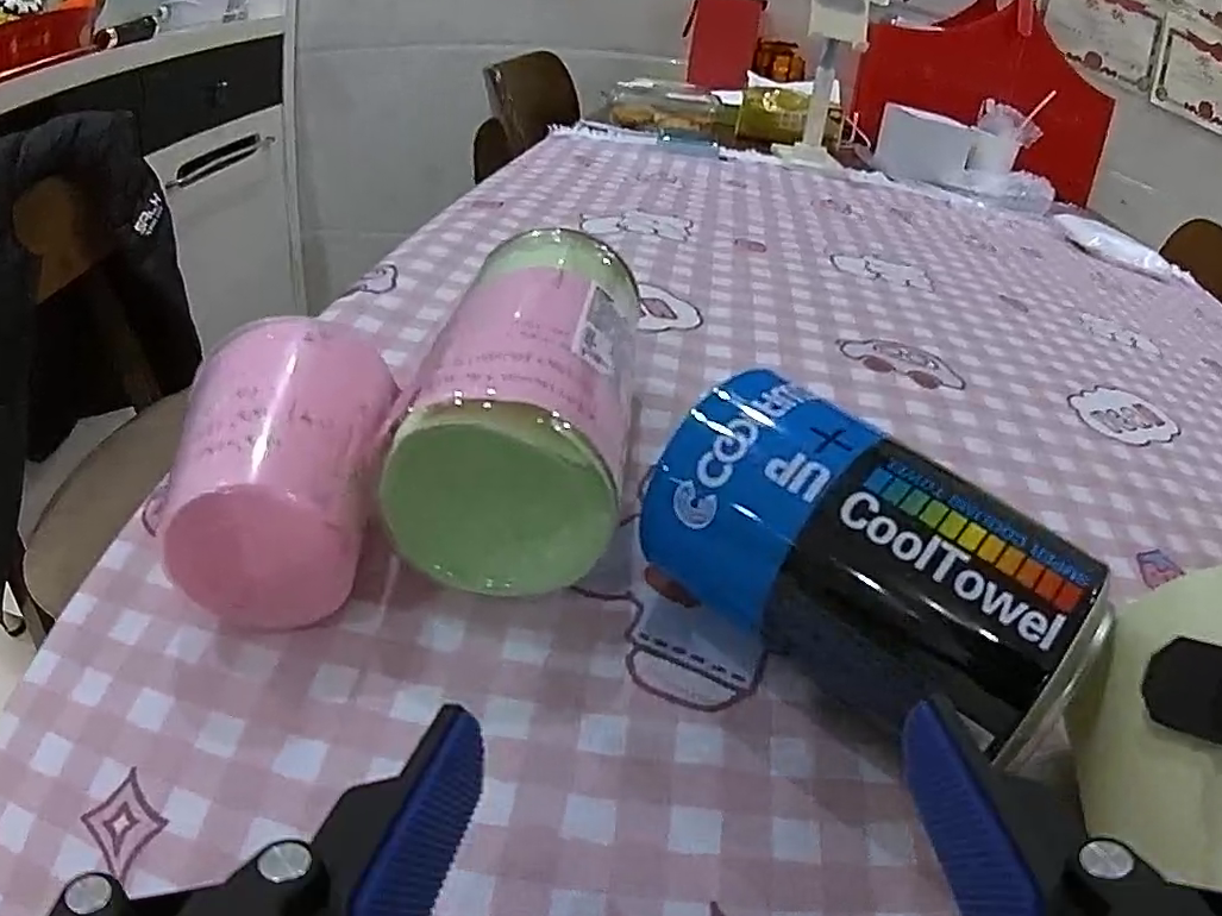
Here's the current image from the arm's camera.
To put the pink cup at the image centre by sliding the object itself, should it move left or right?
right

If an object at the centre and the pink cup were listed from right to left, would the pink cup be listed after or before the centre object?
after

